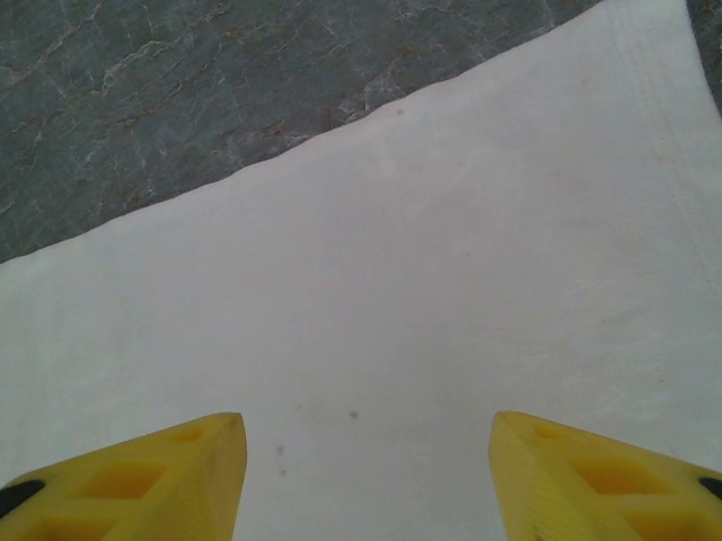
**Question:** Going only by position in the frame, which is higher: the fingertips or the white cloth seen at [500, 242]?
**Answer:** The white cloth seen at [500, 242]

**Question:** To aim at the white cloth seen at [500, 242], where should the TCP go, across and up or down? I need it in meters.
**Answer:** Right: 0.048 m, up: 0.010 m

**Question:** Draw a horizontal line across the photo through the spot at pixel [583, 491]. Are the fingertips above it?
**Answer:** Yes

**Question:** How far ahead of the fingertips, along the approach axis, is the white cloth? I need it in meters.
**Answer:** Approx. 0.079 m

